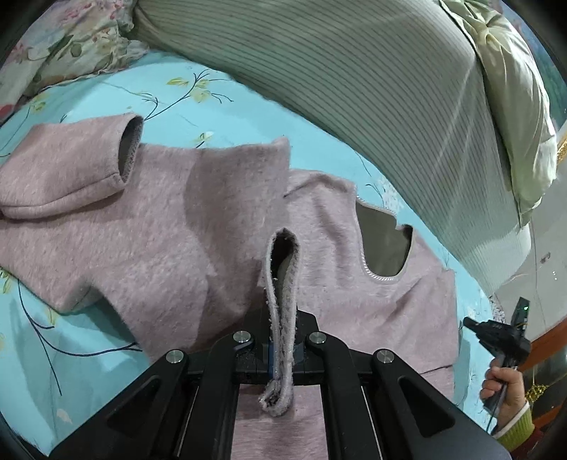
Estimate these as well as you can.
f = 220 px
1. Which of these two is further from the camera: the light blue floral bedsheet at [107, 357], the sleeve cuff at [127, 152]?
My answer is the sleeve cuff.
2. How far is the sleeve cuff at [127, 152] located from the point at [259, 335]?
That's roughly 18 cm.
3. I need the actual distance from the large grey-green ribbed pillow at [371, 88] to the light blue floral bedsheet at [107, 357], not the on-screen one.
roughly 47 cm
